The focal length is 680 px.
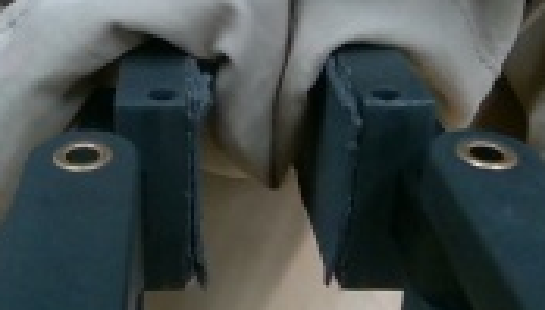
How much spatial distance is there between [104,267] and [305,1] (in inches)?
2.11

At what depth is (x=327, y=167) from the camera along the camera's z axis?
0.298 ft

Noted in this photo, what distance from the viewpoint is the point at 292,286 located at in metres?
0.166

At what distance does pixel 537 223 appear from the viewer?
67mm

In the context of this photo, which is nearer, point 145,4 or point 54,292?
point 54,292

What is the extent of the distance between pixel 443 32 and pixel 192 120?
4.0cm

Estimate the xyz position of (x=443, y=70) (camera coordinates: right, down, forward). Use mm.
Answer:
(24, -12, 99)

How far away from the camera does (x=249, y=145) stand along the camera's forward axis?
0.097m

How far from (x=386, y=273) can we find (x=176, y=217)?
1.08 inches

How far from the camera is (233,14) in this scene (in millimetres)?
89

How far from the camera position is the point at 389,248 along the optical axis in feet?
0.289

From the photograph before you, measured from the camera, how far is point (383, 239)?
0.287 ft

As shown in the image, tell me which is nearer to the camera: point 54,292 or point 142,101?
point 54,292

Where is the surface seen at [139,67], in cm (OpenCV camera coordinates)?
(-1.7, -1.1, 8.6)

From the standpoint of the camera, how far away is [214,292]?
163 mm

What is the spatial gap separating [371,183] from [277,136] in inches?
0.80

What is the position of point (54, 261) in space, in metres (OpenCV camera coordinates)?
(-0.019, 0.009, 0.058)

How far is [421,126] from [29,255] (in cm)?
4.7

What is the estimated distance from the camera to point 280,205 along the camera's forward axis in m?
0.177

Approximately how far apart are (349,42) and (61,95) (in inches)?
1.60
